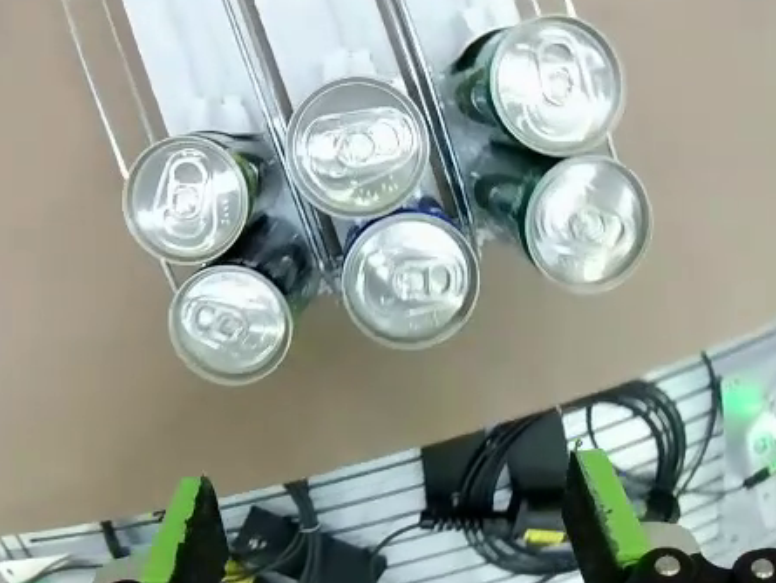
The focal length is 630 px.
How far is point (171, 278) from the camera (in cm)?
37.9
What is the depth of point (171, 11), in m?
0.333
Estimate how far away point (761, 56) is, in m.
0.333
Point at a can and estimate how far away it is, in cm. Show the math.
Position in the image: (356, 140)
Edge pixels: (286, 147), (428, 147)
Size in the image = 428 - 286 = 142 px
True size ≈ 5.0 cm
Distance from the camera = focal length × true size / size in the image = 630 × 5.0 / 142 = 22.2 cm
